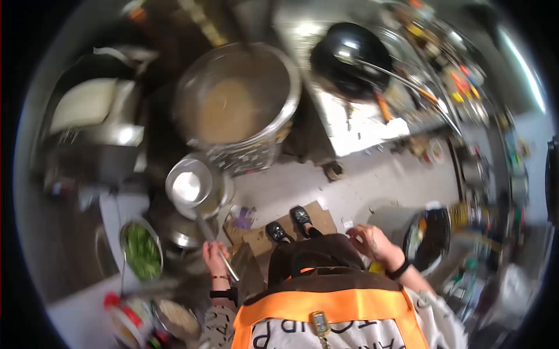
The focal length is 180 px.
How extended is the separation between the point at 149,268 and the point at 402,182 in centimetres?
209.6

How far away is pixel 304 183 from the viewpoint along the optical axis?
4.637 feet

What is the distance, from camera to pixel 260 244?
1333 mm

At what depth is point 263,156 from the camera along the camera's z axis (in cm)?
62.4

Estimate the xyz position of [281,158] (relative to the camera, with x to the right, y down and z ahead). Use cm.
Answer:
(-3.7, -17.8, 138.3)

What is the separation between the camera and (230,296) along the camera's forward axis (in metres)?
0.42

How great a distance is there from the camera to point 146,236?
0.79 meters

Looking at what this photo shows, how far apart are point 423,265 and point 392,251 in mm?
1014

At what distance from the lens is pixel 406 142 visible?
1.29 meters

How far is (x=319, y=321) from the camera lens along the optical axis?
0.18 metres

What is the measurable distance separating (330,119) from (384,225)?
3.854 feet

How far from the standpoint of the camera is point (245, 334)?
6.82 inches

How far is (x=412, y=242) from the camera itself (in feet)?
3.38

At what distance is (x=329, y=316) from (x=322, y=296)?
0.112ft

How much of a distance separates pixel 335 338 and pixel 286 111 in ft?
2.12

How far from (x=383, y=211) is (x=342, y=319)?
1480mm

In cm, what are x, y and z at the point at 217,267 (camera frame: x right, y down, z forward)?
(-19.9, 24.9, 45.3)

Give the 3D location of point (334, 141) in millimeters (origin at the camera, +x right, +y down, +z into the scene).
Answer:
(180, -148, 635)
